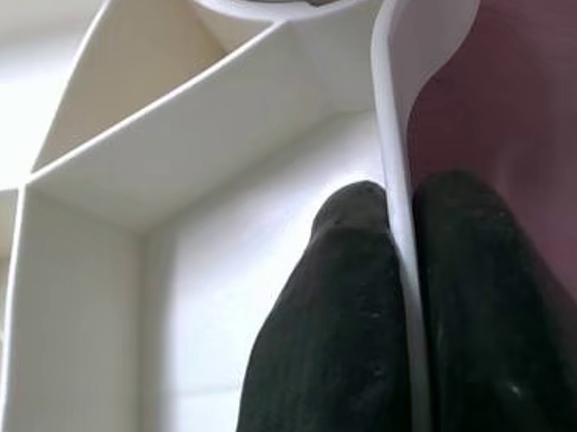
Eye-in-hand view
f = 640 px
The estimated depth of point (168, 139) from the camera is 13 centimeters.
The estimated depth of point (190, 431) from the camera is 14 centimeters.
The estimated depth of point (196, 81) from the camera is 12 centimeters.
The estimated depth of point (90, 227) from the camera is 15 centimeters.
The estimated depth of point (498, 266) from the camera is 6 centimeters.
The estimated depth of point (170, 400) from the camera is 14 centimeters.
